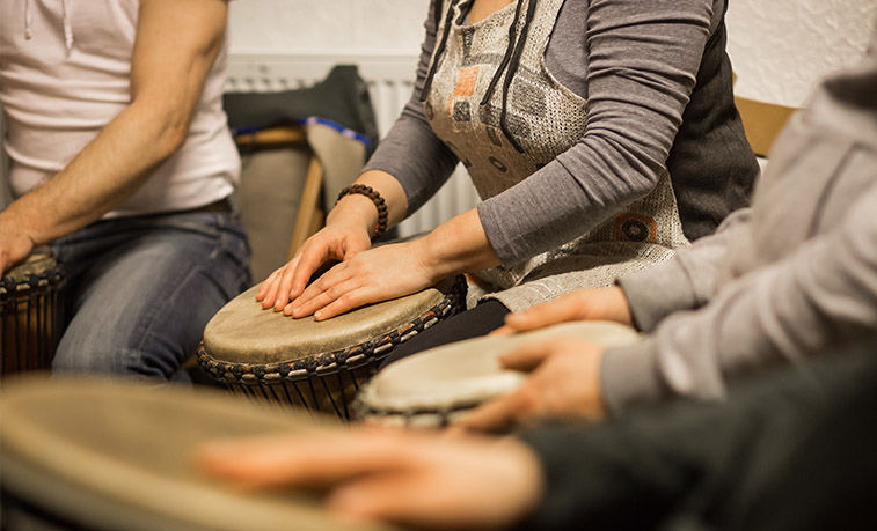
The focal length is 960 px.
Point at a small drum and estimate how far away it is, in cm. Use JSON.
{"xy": [462, 375], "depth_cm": 78.7}
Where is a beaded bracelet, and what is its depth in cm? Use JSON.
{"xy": [377, 204], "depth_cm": 118.5}
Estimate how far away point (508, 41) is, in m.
1.060
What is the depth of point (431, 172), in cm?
127.7
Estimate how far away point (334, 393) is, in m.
0.991
